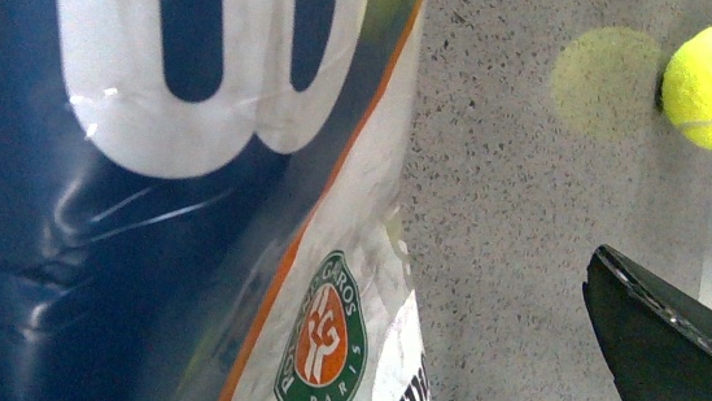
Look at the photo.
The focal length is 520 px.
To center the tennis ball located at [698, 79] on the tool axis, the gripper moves 18.7 cm right and 3.5 cm down.
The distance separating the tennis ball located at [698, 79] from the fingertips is 25.6 cm.
